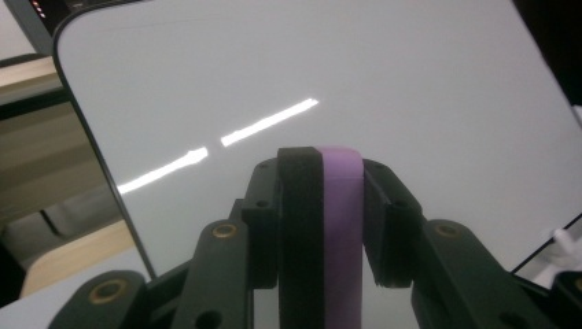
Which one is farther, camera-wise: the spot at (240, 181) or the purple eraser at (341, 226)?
The spot at (240, 181).

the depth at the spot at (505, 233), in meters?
About 0.235m.

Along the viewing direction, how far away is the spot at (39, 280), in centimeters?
About 34.8cm.

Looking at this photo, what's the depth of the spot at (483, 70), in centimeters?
About 26.8cm.

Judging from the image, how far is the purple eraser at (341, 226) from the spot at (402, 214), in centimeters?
About 2.3cm.

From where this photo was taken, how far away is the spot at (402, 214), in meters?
About 0.075m.

